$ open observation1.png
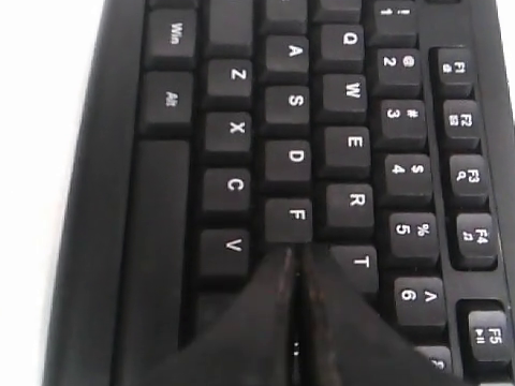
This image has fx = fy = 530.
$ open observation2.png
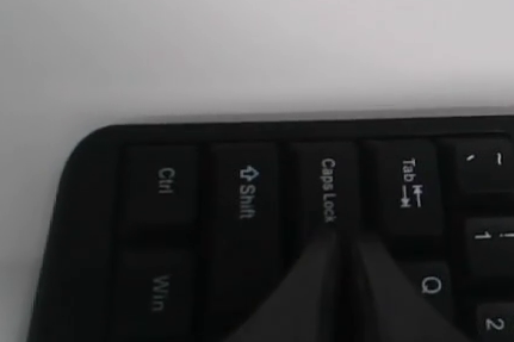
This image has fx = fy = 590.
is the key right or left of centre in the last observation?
right

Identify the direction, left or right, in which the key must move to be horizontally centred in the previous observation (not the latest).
right

